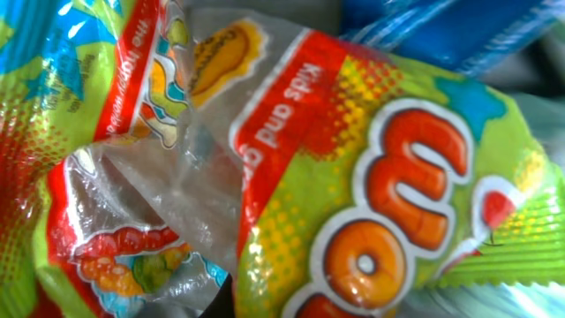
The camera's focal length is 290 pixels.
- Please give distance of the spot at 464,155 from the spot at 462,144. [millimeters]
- Approx. 3mm.
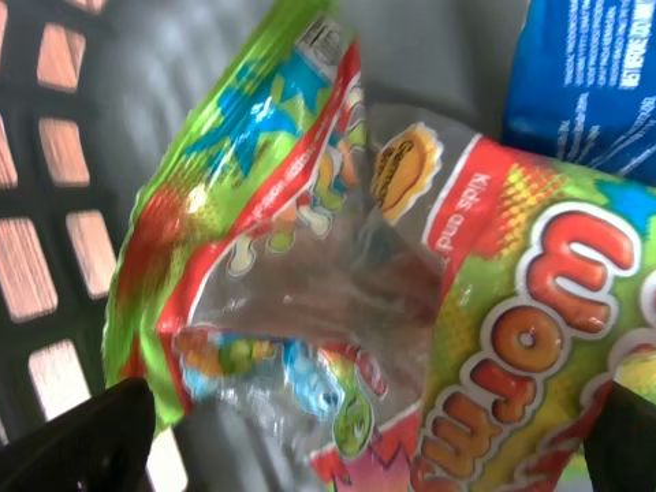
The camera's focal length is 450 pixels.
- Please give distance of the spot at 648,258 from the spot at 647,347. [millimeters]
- Approx. 17mm.
